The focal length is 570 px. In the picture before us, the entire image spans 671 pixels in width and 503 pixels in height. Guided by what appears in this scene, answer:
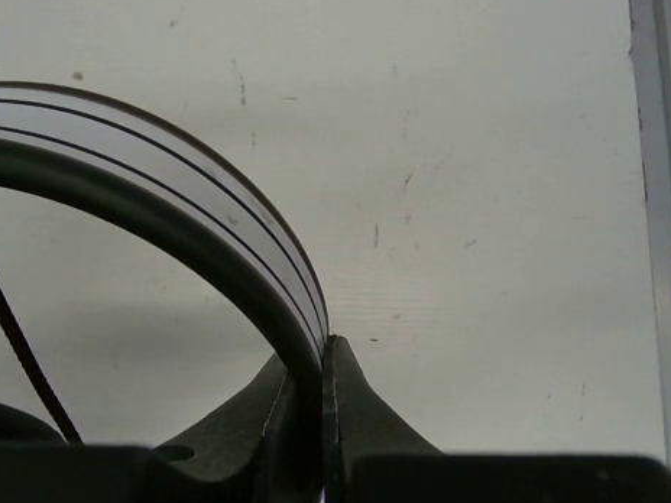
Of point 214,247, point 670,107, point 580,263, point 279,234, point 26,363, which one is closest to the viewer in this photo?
point 214,247

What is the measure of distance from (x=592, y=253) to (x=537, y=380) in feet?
0.31

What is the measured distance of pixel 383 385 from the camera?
0.36 meters

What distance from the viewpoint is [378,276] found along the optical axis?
0.37 metres

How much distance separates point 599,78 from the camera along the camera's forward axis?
403 millimetres

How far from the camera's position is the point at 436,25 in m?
0.41

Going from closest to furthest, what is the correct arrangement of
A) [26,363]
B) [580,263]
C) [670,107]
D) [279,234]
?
[279,234]
[26,363]
[580,263]
[670,107]

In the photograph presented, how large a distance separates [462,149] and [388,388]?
0.553 ft

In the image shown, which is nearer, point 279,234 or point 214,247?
point 214,247

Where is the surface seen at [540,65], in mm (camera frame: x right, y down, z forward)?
(144, -130, 404)

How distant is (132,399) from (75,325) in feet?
0.20

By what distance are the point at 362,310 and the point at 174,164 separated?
277mm

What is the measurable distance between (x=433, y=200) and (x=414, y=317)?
0.08 meters

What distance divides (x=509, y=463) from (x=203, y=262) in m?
0.07

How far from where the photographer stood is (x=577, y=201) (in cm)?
38.7

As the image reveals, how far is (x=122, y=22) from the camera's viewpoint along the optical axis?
0.40 metres

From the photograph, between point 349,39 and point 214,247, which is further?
point 349,39

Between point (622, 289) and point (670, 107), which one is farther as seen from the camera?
point (670, 107)

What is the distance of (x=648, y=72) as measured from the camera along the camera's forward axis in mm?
418

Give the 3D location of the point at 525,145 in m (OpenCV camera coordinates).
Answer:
(0.131, -0.073, 0.393)

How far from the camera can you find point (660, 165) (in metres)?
0.41

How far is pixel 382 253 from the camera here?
0.38 metres

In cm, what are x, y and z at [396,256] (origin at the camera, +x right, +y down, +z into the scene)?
(4.1, 0.4, 37.6)
